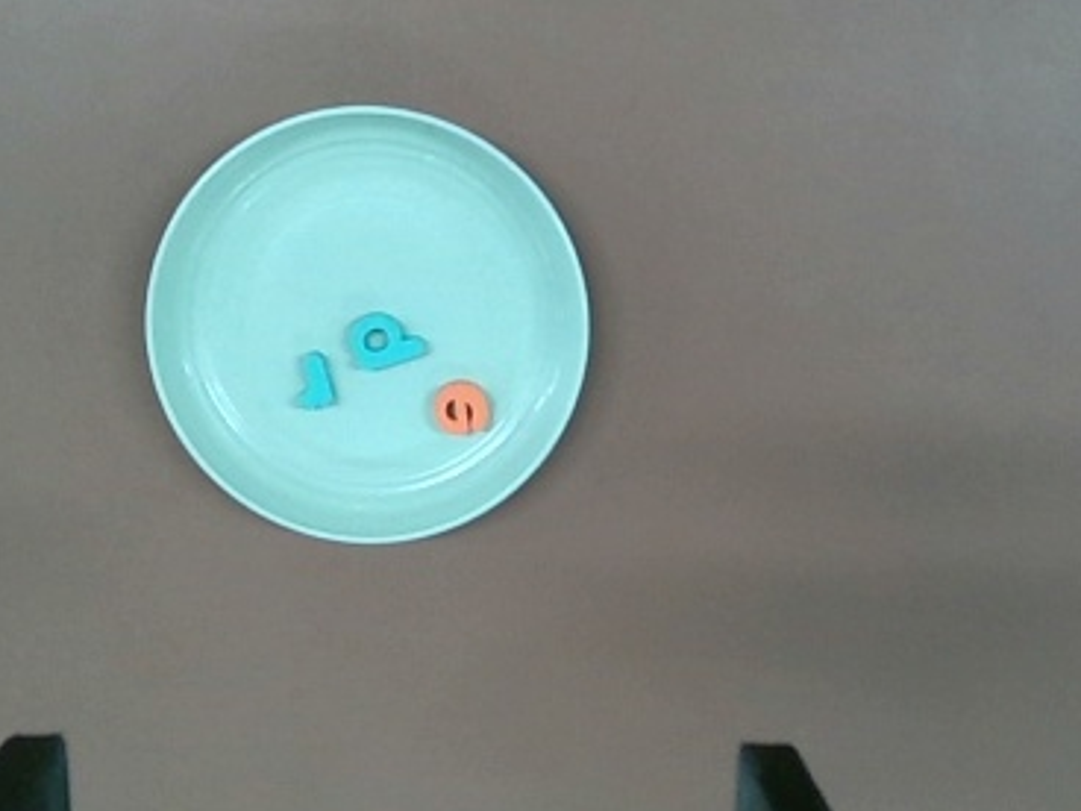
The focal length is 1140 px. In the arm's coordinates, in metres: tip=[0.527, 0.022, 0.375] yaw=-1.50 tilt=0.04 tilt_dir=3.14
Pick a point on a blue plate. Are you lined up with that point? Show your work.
Blue plate: at (368, 327)
Where the gripper would land: (460, 355)
Offset right in the image ≈ -0.042 m
Offset up in the image ≈ 0.014 m
Image right, in the arm's axes = (cos(yaw), sin(yaw)) = (cos(-1.50), sin(-1.50)) = (0.071, -0.997)
Image up, in the arm's axes = (-sin(yaw), cos(yaw)) = (0.997, 0.071)
Move = offset right * image right + offset up * image up = -0.042 * (0.071, -0.997) + 0.014 * (0.997, 0.071) = (0.011, 0.043) m
Goal = tip + move = (0.527, 0.022) + (0.011, 0.043) = (0.538, 0.065) m
Length of the move = sqrt(0.011^2 + 0.043^2) = 0.044 m
Lined up (within 0.02 m)? 0.044 >= 0.02, so no
